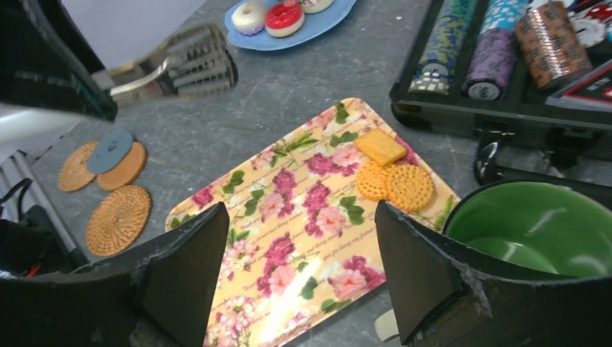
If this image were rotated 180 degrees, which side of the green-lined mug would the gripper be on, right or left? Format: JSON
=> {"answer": "right"}
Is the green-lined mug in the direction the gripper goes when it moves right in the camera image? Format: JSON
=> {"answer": "yes"}
